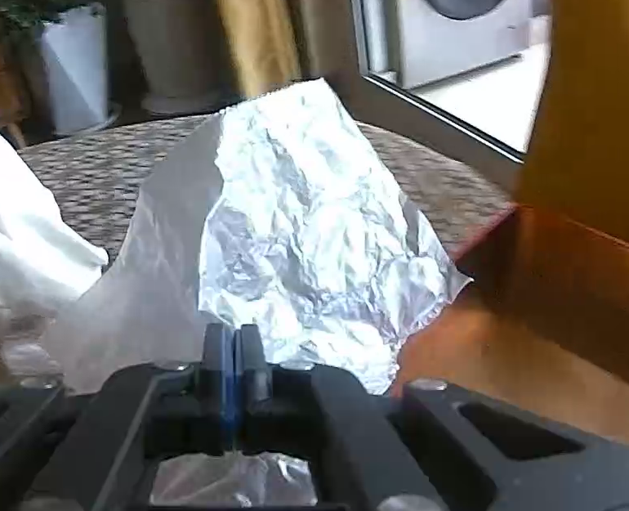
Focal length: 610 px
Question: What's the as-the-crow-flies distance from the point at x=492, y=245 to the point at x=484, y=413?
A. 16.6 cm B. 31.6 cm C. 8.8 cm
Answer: B

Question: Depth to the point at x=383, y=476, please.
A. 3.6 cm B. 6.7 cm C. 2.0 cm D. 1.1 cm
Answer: B

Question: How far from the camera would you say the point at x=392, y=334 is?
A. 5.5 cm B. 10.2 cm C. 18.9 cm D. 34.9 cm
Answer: C

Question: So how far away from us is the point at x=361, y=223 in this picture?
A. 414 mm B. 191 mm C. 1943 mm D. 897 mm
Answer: B

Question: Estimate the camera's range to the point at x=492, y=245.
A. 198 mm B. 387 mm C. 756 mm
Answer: B

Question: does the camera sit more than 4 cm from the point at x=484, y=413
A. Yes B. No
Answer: A

